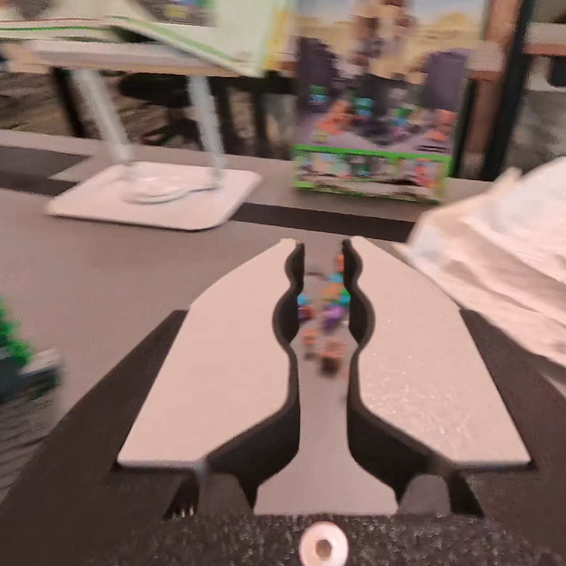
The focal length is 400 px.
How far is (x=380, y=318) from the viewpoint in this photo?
9.1cm

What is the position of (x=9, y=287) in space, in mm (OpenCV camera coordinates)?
(-245, 2, 393)

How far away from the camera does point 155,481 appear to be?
64 mm

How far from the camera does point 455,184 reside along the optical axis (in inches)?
20.16

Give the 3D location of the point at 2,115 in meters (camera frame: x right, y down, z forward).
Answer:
(-2.263, -1.390, 3.488)

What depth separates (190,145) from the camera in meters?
2.654

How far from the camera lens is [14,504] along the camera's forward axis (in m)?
0.063

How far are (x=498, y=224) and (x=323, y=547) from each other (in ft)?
1.204

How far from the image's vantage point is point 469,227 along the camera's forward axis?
351 mm

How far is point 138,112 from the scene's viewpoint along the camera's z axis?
139.40 inches

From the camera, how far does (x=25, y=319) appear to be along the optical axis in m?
0.355

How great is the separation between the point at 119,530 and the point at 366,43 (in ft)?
1.524

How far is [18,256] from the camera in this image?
434mm

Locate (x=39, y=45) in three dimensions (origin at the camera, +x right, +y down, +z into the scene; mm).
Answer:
(-245, -245, 430)
